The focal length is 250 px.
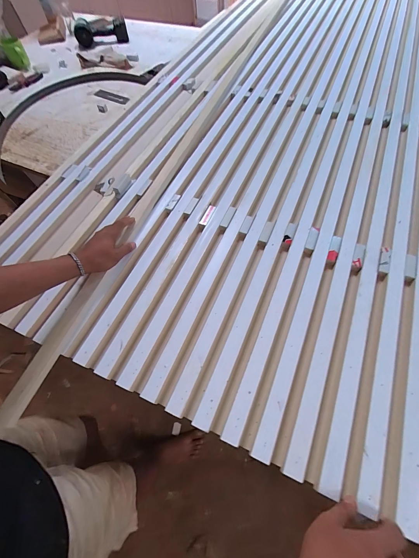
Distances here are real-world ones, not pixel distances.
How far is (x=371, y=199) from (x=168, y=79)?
3.343 ft

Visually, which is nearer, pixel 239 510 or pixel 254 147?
pixel 254 147

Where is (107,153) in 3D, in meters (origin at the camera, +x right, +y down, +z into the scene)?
(-0.348, -0.429, 0.860)

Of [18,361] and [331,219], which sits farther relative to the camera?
[18,361]

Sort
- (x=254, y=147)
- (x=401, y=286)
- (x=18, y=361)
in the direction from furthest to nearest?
(x=18, y=361), (x=254, y=147), (x=401, y=286)

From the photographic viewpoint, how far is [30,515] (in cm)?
35.0

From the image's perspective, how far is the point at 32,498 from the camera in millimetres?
372

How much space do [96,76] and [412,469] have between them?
1.90 meters

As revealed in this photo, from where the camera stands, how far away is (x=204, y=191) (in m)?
0.70

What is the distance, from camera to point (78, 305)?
0.54 metres

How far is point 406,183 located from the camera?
66.5cm

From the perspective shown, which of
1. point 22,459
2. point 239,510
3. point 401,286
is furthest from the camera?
point 239,510

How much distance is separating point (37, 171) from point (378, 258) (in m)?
1.11

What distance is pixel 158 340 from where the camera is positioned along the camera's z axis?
0.50 m

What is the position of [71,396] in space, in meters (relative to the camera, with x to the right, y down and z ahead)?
(-0.740, 0.636, 1.359)

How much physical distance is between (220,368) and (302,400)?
0.15 metres

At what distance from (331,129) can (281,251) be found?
526 mm

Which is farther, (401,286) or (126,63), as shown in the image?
(126,63)

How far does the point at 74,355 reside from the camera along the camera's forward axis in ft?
1.60

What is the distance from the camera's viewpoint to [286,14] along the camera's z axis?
4.101ft

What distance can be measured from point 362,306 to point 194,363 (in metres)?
0.35

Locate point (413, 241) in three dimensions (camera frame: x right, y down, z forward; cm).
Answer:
(45.8, -8.3, 56.7)

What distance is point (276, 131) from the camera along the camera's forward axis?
790 mm
